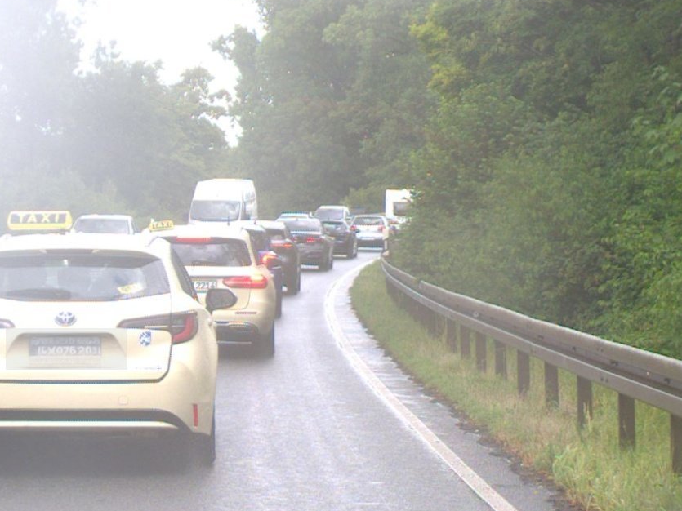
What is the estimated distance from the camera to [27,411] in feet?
52.4

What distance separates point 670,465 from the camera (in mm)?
16195

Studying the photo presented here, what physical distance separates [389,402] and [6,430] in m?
8.11

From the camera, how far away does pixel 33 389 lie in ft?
52.4

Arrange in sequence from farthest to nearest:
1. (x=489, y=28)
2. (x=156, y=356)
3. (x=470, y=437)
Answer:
1. (x=489, y=28)
2. (x=470, y=437)
3. (x=156, y=356)

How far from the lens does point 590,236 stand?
114 ft

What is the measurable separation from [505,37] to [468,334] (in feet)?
93.3

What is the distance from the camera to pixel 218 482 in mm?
16378

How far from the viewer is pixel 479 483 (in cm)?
1657

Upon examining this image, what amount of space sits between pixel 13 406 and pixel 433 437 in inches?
182

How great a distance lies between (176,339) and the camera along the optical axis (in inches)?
635

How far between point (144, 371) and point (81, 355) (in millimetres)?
376

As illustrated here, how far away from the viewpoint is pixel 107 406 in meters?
16.0

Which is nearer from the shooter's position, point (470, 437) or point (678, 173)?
point (470, 437)

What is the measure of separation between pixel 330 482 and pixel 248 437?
342 cm

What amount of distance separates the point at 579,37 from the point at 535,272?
22.8 m

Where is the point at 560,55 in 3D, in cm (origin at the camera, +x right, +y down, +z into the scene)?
(463, -420, 5944)

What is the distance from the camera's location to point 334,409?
2265 centimetres

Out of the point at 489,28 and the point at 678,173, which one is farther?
the point at 489,28

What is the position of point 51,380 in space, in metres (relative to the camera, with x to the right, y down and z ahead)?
(-1.66, 0.72, 16.03)

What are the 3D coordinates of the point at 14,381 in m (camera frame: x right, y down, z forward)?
(-1.88, 0.72, 16.05)

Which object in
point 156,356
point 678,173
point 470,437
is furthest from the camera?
point 678,173
